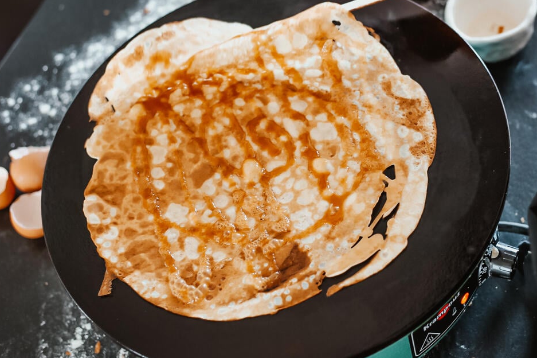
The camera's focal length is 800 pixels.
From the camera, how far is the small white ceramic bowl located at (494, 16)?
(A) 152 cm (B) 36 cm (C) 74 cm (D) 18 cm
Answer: C
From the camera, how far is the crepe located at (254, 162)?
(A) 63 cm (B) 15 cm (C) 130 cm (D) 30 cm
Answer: A
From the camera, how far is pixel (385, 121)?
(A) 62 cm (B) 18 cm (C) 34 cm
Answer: A
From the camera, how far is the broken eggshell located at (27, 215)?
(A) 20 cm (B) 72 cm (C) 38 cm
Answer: B
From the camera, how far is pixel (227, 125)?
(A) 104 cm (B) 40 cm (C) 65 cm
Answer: C
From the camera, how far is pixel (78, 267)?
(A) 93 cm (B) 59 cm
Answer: B
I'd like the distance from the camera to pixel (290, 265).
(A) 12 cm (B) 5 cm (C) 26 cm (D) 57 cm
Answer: D
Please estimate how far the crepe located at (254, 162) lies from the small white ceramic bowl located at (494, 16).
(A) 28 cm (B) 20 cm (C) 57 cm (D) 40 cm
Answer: A
